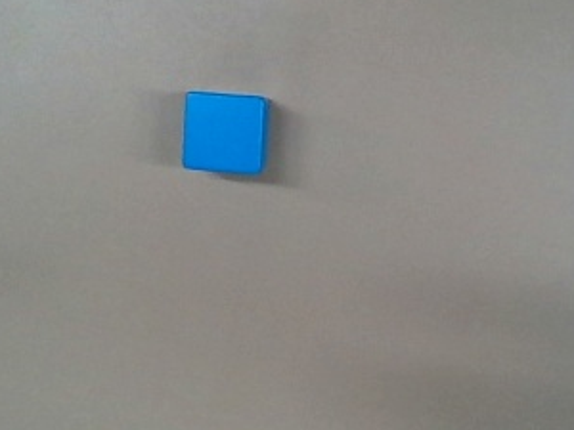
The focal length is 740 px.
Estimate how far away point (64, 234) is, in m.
0.522
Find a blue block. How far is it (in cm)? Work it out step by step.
Pixel: (224, 125)
Opposite edges: (183, 130), (267, 136)
Size in the image = sqrt((267 - 183)^2 + (136 - 130)^2) = 84 px
Actual size ≈ 5.2 cm
Depth = focal length * actual size / size in the image = 740 * 5.2 / 84 = 45.8 cm
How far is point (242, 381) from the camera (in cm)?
53.6
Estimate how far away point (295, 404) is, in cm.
53.8
